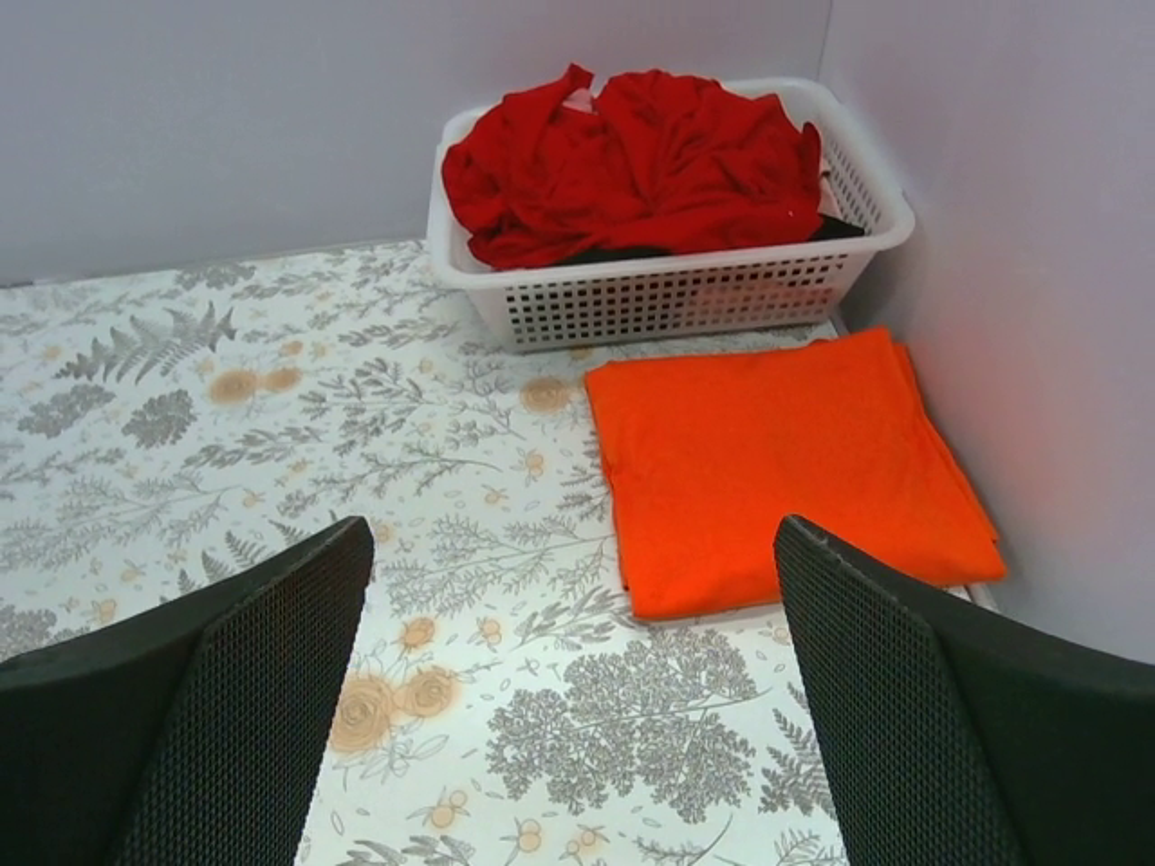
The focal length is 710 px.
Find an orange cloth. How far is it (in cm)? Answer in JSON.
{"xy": [719, 442], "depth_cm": 48.1}
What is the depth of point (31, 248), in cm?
70.3
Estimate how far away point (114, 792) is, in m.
0.068
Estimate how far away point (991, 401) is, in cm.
44.6
